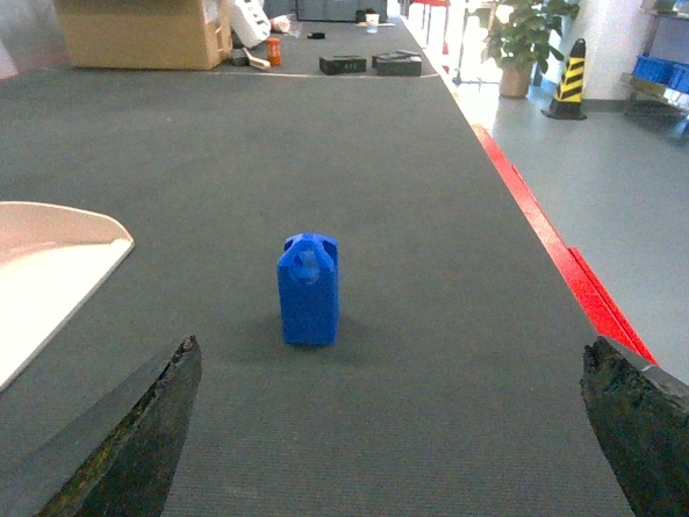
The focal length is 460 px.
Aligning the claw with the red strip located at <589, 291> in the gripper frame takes 9.4 in right and 8.1 in down.
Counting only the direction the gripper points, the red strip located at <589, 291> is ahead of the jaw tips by 12.2 in.
